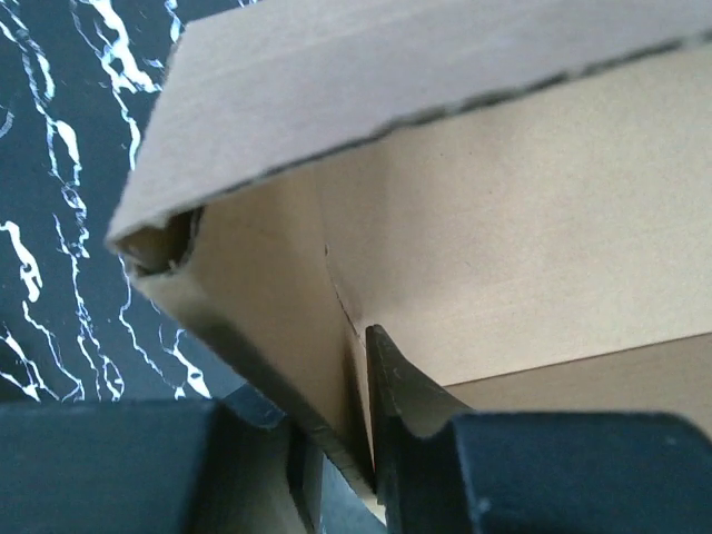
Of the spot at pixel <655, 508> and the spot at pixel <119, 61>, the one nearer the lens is the spot at pixel <655, 508>.
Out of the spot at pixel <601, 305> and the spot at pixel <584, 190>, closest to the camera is the spot at pixel <584, 190>.
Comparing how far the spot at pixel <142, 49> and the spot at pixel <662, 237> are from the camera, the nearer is the spot at pixel <662, 237>.
